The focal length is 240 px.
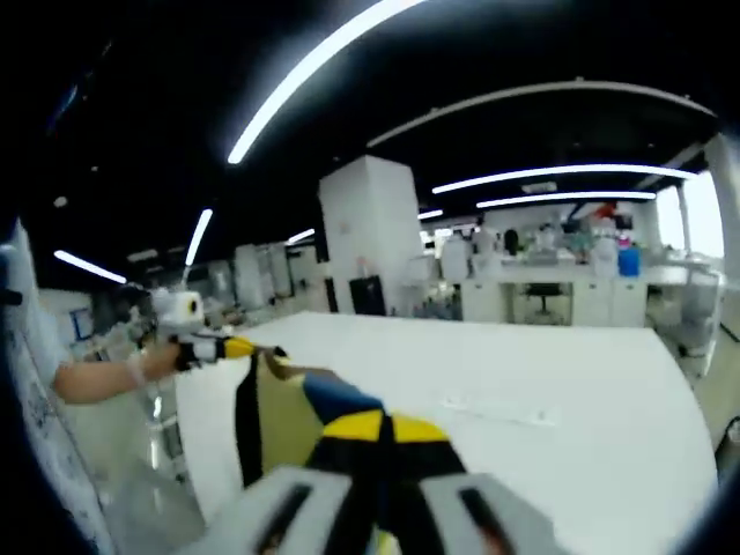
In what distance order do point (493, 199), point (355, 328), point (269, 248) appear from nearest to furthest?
1. point (355, 328)
2. point (493, 199)
3. point (269, 248)

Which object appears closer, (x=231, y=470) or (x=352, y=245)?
(x=231, y=470)

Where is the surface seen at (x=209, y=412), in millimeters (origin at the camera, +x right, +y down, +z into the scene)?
(-543, 360, 566)

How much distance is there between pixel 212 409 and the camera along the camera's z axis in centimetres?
58.2

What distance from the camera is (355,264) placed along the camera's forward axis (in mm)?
3024

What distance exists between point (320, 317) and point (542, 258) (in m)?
3.257

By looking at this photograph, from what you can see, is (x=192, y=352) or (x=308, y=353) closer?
(x=192, y=352)

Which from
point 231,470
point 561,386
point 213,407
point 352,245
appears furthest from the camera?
point 352,245

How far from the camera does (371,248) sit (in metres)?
2.832

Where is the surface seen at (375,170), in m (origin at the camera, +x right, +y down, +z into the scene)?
(-0.075, -1.563, 2.682)

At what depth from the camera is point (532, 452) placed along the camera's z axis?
0.313 m

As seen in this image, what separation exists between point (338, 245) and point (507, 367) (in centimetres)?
281.9

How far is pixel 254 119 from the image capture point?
1412mm

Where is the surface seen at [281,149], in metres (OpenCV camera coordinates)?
(-1.255, -1.873, 2.457)

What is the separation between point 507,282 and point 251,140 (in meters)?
2.983

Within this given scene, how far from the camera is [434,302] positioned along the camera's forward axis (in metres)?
2.947

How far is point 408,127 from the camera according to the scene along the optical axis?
7.377 feet

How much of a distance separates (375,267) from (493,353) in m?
2.221

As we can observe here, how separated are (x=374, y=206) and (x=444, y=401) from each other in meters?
2.525

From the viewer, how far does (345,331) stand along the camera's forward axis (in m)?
1.285

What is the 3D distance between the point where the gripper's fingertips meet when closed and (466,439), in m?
0.391

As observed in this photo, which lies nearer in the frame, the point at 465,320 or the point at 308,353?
the point at 308,353

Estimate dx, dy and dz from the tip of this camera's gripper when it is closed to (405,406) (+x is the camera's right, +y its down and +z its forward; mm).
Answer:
(48, 214, 435)

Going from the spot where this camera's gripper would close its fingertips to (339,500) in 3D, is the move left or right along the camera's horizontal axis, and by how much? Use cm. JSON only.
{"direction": "left", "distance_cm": 2.3}

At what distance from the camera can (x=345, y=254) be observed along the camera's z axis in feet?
10.163

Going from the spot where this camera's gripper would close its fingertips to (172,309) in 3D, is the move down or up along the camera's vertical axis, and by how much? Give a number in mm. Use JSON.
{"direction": "up", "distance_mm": 39}

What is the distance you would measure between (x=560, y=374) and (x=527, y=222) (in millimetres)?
6136
